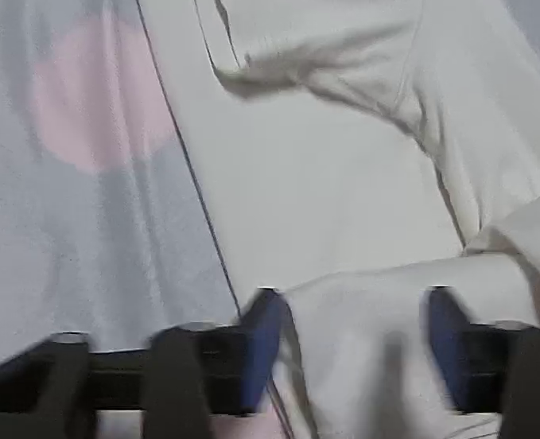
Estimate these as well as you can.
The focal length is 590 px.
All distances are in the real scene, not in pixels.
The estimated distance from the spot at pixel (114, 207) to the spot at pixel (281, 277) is 0.069 m.
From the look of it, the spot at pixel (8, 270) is 0.201 m from the camera.
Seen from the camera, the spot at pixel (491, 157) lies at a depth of 0.265 m.
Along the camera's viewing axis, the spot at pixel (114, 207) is 0.221 m out.
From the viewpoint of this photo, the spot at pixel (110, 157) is 0.227 m away.
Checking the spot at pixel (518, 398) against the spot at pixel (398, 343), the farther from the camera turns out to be the spot at pixel (398, 343).
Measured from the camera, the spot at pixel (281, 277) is 0.230 m away.
